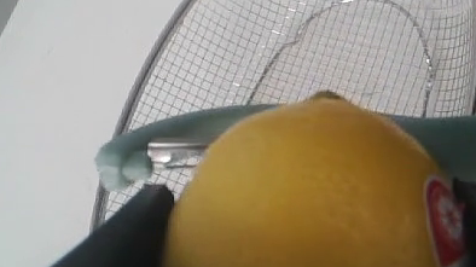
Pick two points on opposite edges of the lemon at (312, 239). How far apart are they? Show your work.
Actual span ≈ 4.1 cm
Edges: (168, 239), (430, 239)
Span in the image = 430 − 168 = 262 px
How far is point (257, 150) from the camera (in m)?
0.10
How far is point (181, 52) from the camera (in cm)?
40.5
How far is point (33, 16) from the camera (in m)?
0.57
